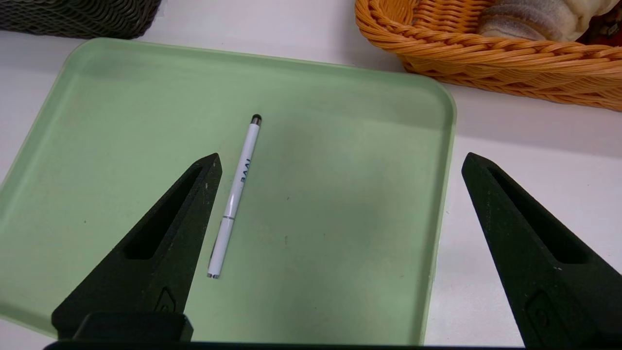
(1) Would you say the thin white pen @ x=235, y=194 or the spot at x=188, y=34 is farther from the camera? Tell me briefly.
Solution: The spot at x=188, y=34, I'd say.
(2) Is the spot at x=214, y=177 more than 20 cm from where the picture was taken? (Y/N)
Solution: N
(3) In this picture, how far from the camera is the spot at x=4, y=229? Tell me briefly.
Solution: I'd say 28 cm.
(4) Work out whether the spot at x=158, y=70 or the spot at x=467, y=126 is the more distant one. Tell me briefly.
Solution: The spot at x=158, y=70 is further away.
